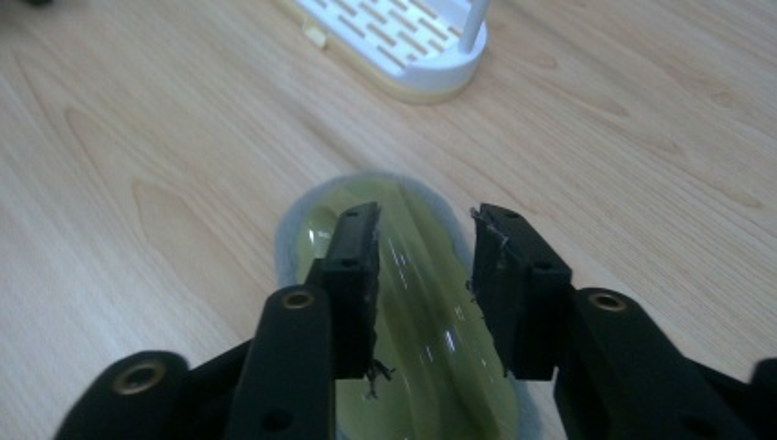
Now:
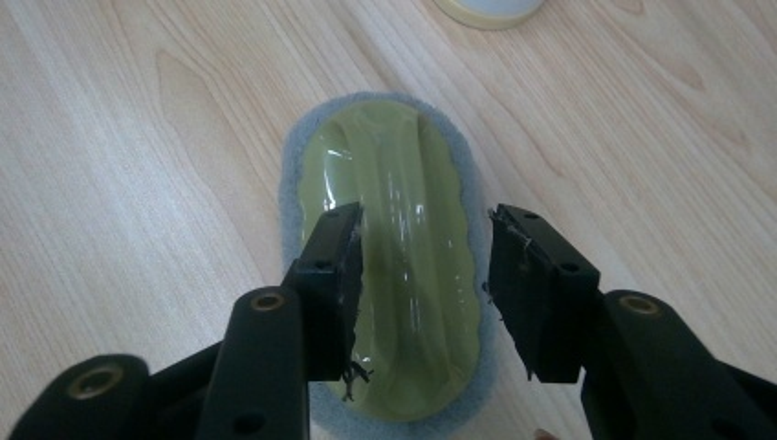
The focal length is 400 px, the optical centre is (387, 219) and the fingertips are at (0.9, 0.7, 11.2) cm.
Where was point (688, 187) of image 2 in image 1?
[648, 198]
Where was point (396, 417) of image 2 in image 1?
out of view
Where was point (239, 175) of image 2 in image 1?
[232, 281]
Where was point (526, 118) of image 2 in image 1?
[489, 169]
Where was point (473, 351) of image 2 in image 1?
[511, 400]
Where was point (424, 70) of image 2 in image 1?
[387, 148]
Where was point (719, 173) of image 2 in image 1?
[669, 179]
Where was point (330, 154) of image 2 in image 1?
[321, 237]
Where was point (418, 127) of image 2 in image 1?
[402, 194]
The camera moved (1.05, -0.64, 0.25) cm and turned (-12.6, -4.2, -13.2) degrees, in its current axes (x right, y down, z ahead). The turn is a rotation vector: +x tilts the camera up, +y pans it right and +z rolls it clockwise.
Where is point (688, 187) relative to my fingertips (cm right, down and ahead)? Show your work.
Match in image 1: (648, 198)
Lens distortion: small
With the camera's turn undone = (648, 198) rotated by (12.6, 4.2, 13.2) degrees = (706, 174)
Shift in x = 706 − 688 = 18 px
Pixels from centre = 706 − 387 = 319 px
Depth = (focal length × move right − pixels from centre × move ahead) ÷ shift = (400 × 1.05 − 319 × 0.25) ÷ 18 = (420 − 79.75) ÷ 18 = 340.25 ÷ 18 = 18.9 cm
Right of the camera ≈ 14.4 cm
Down from the camera ≈ -1.5 cm
From the fingertips = (right, down, depth) − fingertips = (14.4, -1.5, 18.9) − (0.9, 0.7, 11.2) = (13.5, -2.2, 7.7) cm
Would closing now pinch that exact spot? no
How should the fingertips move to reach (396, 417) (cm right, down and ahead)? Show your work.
Match in image 1: out of view, so can't triangulate
Estimated depth ≈ 12.7 cm
Right of the camera = (x − centre x) × depth ÷ focal length = (396 − 387) × 12.7 ÷ 400 = 0.3 cm
Down from the camera = (y − centre y) × depth ÷ focal length = (417 − 219) × 12.7 ÷ 400 = 6.3 cm
From the fingertips = (right, down, depth) − fingertips = (0.3, 6.3, 12.7) − (0.9, 0.7, 11.2) = (-0.6, 5.6, 1.5) cm
Would closing now pinch that exact spot? no
